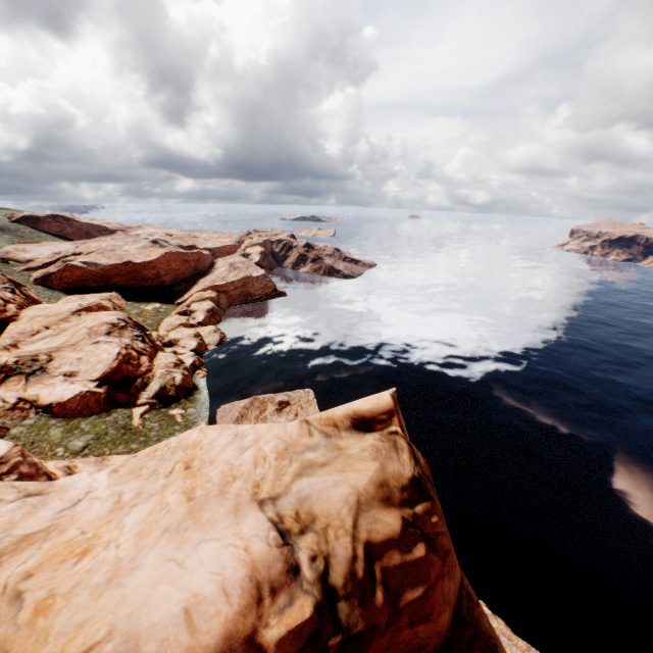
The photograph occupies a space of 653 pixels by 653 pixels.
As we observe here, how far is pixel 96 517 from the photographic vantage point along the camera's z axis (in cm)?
918

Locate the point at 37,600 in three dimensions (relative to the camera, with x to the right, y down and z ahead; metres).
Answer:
(-5.91, 5.60, 6.67)

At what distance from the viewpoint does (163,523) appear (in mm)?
9109

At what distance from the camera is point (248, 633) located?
707 centimetres

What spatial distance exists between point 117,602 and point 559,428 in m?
50.9

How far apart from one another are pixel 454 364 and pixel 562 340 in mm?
29471

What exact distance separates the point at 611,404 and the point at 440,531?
5371 cm

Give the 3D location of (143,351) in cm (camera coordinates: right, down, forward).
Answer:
(-2594, 354, 4625)

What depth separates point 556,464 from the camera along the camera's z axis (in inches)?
1467

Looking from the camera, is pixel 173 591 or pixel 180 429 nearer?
pixel 173 591

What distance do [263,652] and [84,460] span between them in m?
28.0

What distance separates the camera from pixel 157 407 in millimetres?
41156

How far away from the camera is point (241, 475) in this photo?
420 inches

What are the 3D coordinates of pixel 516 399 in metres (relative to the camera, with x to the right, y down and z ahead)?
(28.36, 10.87, 48.66)

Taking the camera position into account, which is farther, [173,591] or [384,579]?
[384,579]

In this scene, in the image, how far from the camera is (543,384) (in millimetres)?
52781

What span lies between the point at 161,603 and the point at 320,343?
5687cm

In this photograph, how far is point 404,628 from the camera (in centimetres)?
908

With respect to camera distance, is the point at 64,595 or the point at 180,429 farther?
the point at 180,429

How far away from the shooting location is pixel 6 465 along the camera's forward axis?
45.3 feet

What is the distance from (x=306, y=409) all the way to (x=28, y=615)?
37395 mm

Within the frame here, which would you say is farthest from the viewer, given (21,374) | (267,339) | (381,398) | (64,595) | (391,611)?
(267,339)

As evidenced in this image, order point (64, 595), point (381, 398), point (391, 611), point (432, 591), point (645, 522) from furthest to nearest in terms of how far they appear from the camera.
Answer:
point (645, 522), point (381, 398), point (432, 591), point (391, 611), point (64, 595)
